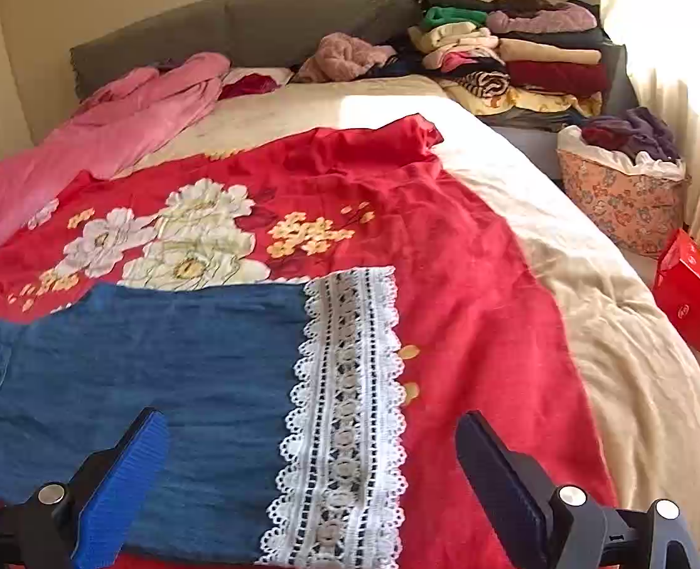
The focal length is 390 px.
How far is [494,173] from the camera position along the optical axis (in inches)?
21.61

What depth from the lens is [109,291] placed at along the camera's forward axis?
1.071 ft

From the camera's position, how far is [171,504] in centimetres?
17.5

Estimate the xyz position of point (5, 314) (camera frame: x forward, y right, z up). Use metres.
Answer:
(0.351, -0.446, -0.031)

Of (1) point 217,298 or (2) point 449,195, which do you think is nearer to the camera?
(1) point 217,298

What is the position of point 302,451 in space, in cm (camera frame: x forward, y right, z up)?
(19.9, -2.5, -9.3)

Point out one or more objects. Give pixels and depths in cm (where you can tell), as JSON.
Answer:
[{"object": "floral basket", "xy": [623, 193], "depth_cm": 108.8}, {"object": "grey headboard", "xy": [253, 24], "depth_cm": 172.7}, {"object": "pink duvet", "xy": [21, 193], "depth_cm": 57.5}, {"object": "red box", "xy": [695, 294]}]

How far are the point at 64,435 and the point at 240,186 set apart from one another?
41.4cm

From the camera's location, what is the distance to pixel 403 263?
1.076ft

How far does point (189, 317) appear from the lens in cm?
29.1

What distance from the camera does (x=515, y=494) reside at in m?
0.073

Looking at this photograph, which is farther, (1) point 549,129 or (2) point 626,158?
(1) point 549,129

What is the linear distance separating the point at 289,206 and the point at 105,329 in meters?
0.272

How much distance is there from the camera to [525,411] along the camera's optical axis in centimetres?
21.3

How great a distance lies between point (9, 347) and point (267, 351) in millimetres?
291

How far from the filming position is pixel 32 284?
39.6 cm

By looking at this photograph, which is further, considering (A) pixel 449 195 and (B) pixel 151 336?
(A) pixel 449 195

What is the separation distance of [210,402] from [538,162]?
1.656 m
